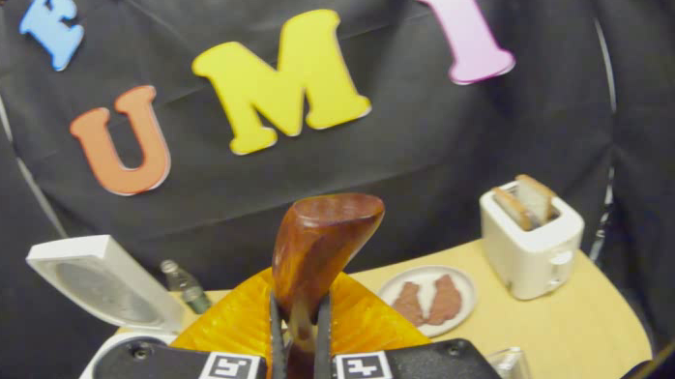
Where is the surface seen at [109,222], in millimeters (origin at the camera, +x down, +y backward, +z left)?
(137, -719, 641)

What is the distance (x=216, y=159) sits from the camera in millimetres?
734

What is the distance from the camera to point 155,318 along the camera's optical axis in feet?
1.23

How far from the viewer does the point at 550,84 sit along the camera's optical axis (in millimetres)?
674

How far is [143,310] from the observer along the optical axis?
1.211ft

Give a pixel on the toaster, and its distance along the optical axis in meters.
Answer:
(533, 240), 0.426 meters

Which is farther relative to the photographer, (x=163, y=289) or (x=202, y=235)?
(x=202, y=235)

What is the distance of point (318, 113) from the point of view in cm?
70.5

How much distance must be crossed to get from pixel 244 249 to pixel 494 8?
3.323ft

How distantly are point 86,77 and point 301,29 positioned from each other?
588mm

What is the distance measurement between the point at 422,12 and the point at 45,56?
3.359 feet

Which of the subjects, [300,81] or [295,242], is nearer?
[295,242]

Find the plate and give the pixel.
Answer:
(464, 288)

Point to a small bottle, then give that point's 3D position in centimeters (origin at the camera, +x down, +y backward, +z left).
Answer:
[183,286], at (24.4, -56.9, 30.9)

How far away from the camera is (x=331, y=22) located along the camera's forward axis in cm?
61.5

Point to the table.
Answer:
[578,335]

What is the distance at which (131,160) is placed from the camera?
2.273 ft

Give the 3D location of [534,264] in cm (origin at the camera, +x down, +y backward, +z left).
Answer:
(15.0, -41.9, -32.4)

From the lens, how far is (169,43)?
0.60 m

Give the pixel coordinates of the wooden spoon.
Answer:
(315, 257)

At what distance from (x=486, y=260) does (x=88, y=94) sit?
42.67 inches
